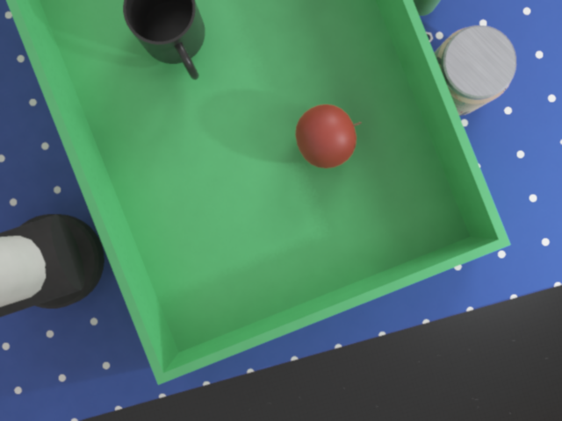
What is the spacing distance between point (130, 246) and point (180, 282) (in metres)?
0.079

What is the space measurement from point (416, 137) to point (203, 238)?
28.7cm

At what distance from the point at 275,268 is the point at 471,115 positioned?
304 millimetres

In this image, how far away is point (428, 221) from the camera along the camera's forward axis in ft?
2.919

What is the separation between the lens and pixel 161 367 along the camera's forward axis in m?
0.772

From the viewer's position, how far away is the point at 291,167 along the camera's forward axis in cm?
89.0

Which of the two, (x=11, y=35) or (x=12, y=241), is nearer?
(x=12, y=241)

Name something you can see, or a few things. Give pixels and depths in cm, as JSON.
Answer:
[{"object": "jar", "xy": [476, 66], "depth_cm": 77.4}]

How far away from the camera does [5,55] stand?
89.5 cm

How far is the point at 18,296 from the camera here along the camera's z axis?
2.239 ft

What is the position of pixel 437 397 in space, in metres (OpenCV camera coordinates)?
(0.337, 0.403, 1.573)

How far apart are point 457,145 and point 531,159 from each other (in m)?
0.159

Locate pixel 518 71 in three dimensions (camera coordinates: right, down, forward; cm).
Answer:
(29.0, -17.0, 89.5)

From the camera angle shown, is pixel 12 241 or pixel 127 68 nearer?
pixel 12 241

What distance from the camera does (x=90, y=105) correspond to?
2.923ft

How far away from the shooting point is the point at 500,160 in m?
0.894

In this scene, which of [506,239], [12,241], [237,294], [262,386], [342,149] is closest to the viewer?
[12,241]

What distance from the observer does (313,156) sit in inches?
32.75
